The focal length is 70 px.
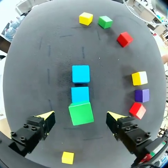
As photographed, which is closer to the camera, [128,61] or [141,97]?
[141,97]

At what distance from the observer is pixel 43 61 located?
0.157m

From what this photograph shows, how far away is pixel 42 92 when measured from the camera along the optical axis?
0.151 meters

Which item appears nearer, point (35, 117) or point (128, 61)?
point (35, 117)

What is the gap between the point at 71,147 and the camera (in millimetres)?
143

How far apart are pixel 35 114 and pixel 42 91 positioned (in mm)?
67

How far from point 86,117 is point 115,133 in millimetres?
46

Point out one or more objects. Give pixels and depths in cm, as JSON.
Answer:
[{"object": "green cube", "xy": [80, 112], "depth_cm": 9.5}]

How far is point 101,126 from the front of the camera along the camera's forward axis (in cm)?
15.1

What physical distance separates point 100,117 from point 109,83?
3.13 inches

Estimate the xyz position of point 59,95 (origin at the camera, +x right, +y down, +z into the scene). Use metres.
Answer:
(-0.052, 0.024, 0.153)

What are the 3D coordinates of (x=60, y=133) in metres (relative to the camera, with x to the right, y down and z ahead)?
(-0.055, 0.121, 0.146)

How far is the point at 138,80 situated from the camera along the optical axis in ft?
0.463

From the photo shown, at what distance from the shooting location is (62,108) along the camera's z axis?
0.151 meters

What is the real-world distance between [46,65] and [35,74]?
3.6 cm

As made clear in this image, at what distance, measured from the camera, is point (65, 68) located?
158 mm

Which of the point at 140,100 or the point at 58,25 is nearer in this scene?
the point at 140,100

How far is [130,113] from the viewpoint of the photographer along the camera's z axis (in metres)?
0.156
